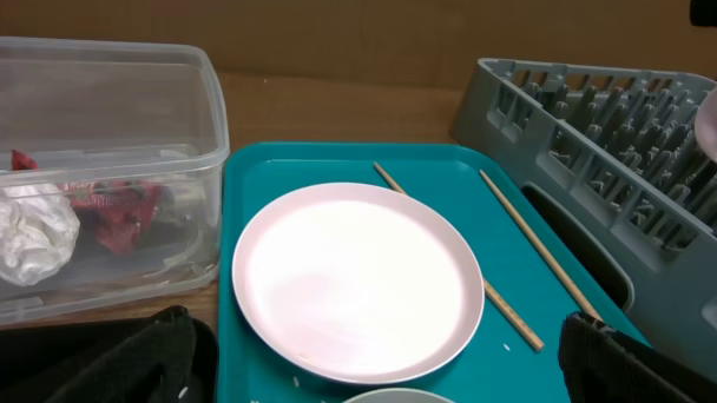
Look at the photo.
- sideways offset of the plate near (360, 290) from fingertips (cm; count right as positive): -1.3
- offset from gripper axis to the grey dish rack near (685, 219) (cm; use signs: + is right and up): +22.4, -6.7
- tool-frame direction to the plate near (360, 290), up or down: down
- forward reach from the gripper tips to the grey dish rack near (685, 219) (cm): 16.9
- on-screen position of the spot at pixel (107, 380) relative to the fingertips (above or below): below
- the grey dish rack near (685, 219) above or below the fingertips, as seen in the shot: above
